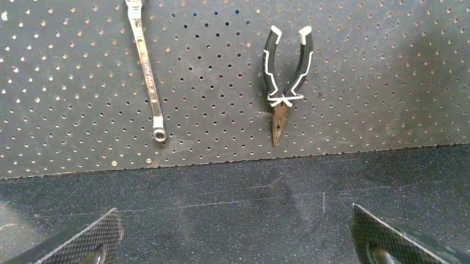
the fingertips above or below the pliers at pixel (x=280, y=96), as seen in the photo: below
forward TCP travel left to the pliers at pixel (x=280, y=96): 25 centimeters
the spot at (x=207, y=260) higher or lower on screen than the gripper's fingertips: lower
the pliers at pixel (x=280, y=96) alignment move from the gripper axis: right: 5 centimeters / down: 3 centimeters
